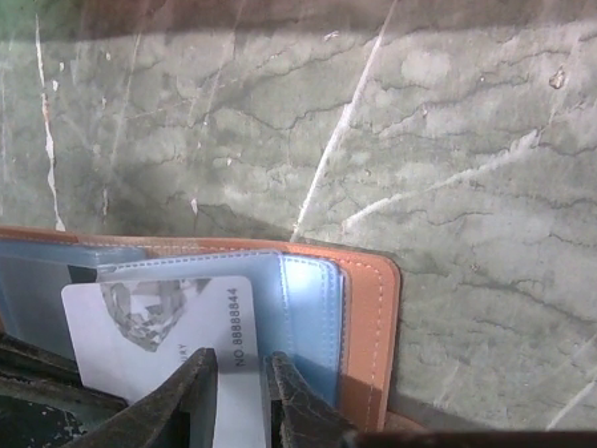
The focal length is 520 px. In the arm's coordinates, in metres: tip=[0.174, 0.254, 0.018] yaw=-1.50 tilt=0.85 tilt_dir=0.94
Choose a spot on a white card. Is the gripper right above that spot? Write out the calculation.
White card: at (134, 330)
Spot straight below the gripper: (250, 355)
Gap right in the image ≈ -0.027 m
Gap up in the image ≈ 0.007 m
Image right, in the arm's axes = (cos(yaw), sin(yaw)) = (cos(-1.50), sin(-1.50)) = (0.071, -0.997)
Image up, in the arm's axes = (-sin(yaw), cos(yaw)) = (0.997, 0.071)
Move = gap right × image right + gap up × image up = -0.027 × (0.071, -0.997) + 0.007 × (0.997, 0.071) = (0.005, 0.027) m
New position = tip + move = (0.174, 0.254) + (0.005, 0.027) = (0.179, 0.281) m
Length of the move = √(0.005² + 0.027²) = 0.027 m
Lined up (within 0.02 m)? 0.027 ≥ 0.02, so no
